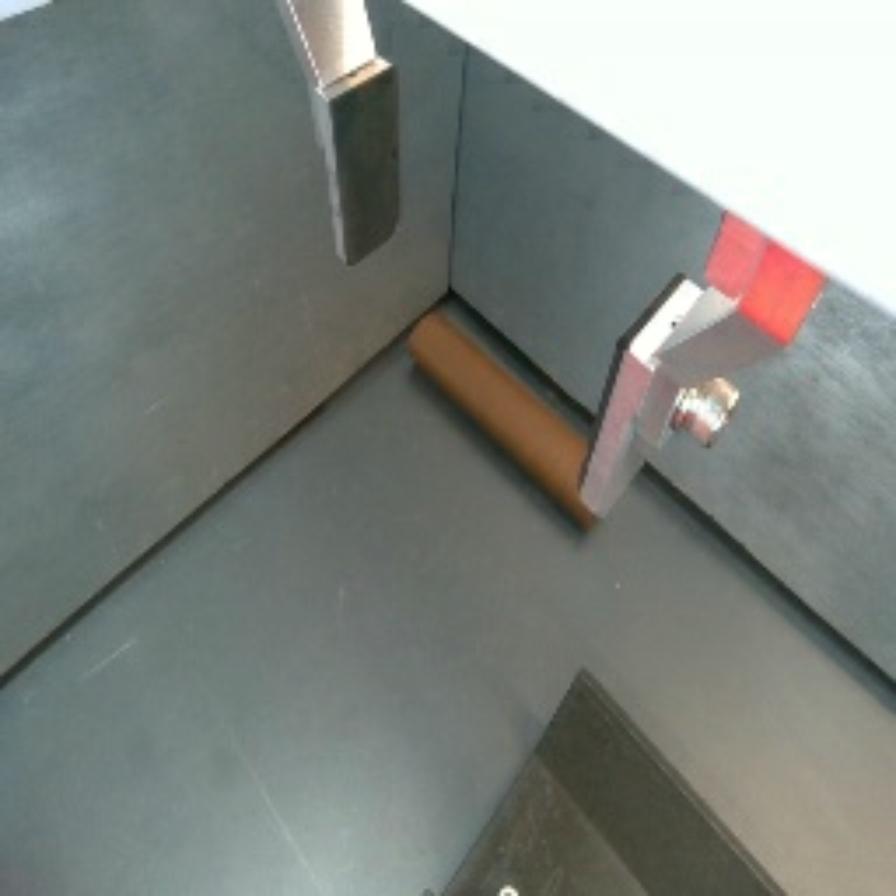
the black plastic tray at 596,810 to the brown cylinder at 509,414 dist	17 centimetres
